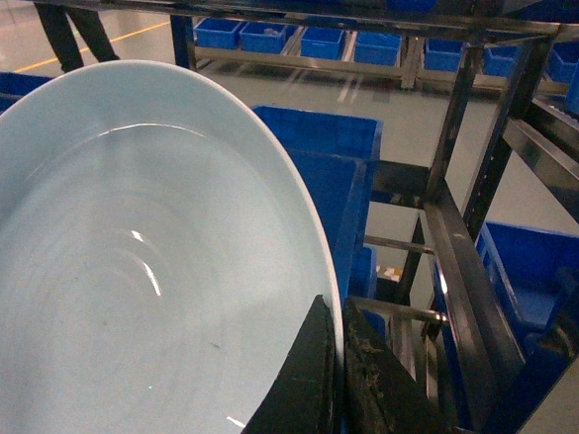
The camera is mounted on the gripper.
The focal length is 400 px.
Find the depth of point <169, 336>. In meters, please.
Somewhere near 0.125 meters.
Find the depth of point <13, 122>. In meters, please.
Somewhere near 0.140 meters.
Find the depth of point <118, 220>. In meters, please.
Somewhere near 0.142 meters.
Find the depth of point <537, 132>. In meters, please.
Somewhere near 0.730 meters.
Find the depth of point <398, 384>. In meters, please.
Somewhere near 0.070 meters.
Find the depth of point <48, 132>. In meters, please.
Somewhere near 0.144 meters.
